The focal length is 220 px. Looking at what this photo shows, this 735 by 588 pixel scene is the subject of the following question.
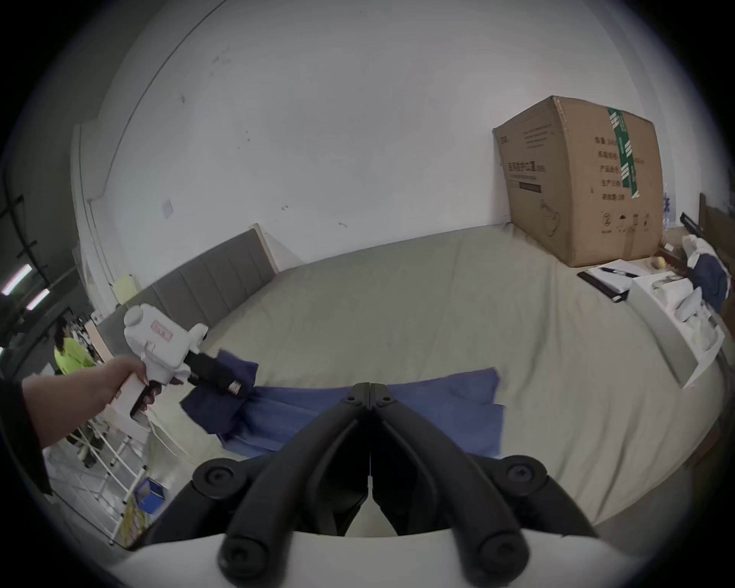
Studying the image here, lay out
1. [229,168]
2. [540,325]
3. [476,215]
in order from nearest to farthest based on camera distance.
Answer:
[540,325], [476,215], [229,168]

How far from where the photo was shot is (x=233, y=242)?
43.91 inches

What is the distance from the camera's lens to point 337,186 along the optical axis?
3.631ft

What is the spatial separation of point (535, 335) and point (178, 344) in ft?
1.99

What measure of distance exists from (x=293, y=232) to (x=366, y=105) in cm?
87.5

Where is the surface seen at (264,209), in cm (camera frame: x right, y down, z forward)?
(-67.6, -55.7, 126.7)

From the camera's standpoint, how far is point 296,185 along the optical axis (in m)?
1.15

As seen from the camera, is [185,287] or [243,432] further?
[185,287]

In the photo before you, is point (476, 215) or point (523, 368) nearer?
point (523, 368)

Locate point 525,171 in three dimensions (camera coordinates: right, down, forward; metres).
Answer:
(0.614, -0.477, 0.609)

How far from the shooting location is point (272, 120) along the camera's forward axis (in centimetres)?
95.1

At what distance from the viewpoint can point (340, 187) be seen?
110.4cm

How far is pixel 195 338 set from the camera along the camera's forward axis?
0.28 metres

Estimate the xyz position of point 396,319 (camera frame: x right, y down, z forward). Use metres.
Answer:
(0.071, 0.061, 0.526)

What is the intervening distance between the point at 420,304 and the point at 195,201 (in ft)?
6.35

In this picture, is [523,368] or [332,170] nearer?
[523,368]

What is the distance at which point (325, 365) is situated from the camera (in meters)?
0.45

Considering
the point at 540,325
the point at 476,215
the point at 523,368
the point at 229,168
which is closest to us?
the point at 523,368

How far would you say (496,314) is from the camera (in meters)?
0.42

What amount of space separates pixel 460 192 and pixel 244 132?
1381 millimetres

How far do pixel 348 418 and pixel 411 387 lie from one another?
0.28 meters

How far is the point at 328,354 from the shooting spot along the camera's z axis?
1.592 feet

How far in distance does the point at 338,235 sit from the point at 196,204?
1.31 meters
